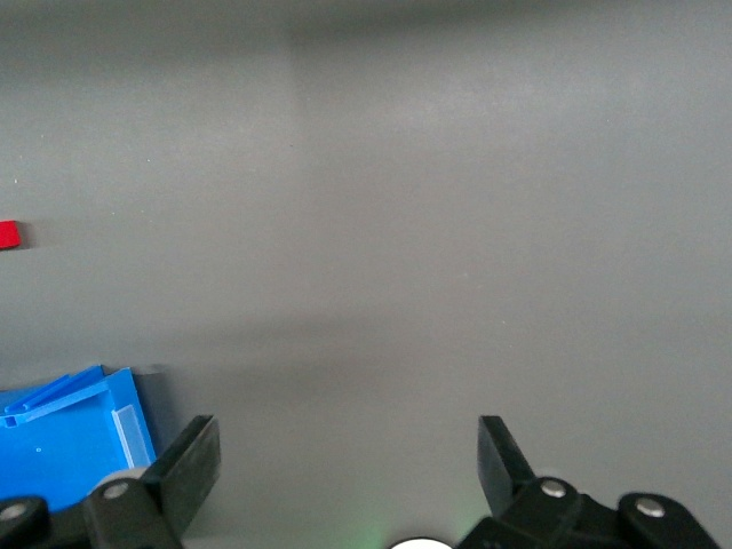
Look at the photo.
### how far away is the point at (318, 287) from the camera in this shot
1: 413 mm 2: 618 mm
2

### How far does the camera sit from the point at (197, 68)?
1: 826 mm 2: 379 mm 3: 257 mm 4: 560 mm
4

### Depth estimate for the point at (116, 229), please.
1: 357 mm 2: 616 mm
2

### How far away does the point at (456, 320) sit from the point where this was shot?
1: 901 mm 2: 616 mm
2

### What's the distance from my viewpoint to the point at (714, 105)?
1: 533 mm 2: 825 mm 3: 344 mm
1

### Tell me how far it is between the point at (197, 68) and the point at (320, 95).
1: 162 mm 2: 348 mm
1

